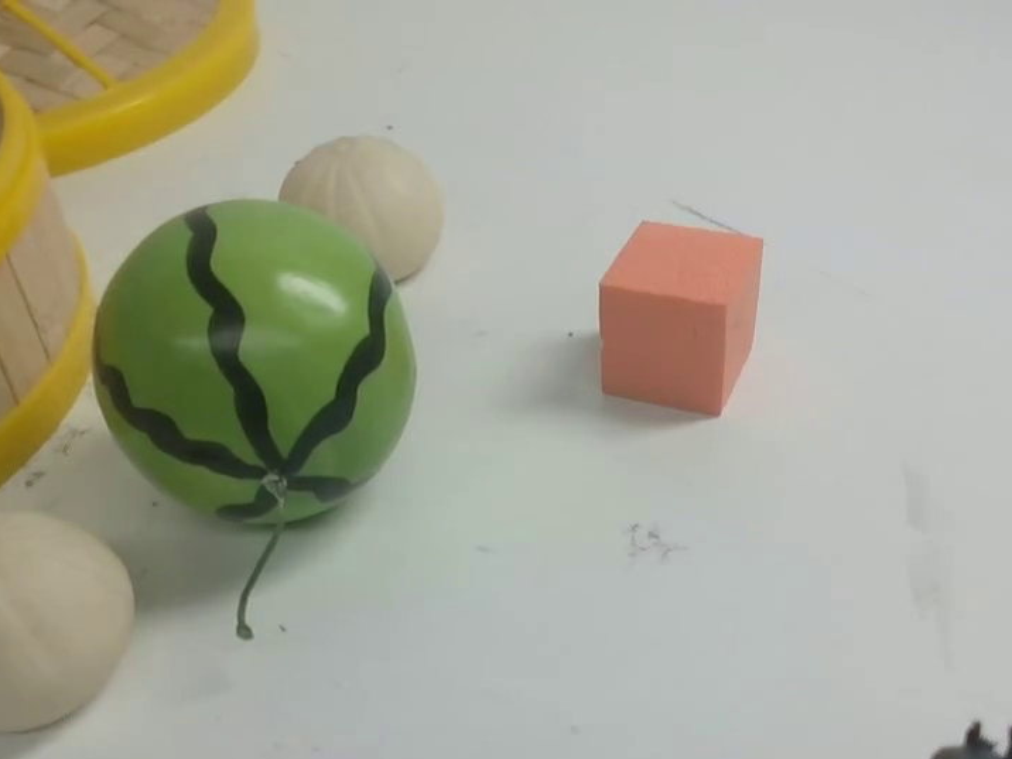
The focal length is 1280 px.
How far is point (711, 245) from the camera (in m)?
0.34
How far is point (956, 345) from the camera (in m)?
0.35
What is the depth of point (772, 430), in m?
0.33
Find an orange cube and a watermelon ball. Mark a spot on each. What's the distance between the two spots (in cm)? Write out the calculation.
Orange cube: pixel (679, 284), depth: about 32.4 cm
Watermelon ball: pixel (252, 341), depth: about 27.1 cm
Offset across the image: about 10.0 cm
Depth offset = 32.4 - 27.1 = 5.3 cm
Total distance = sqrt(offset across the image^2 + depth offset^2) = sqrt(10.0^2 + 5.3^2) = 11.3 cm
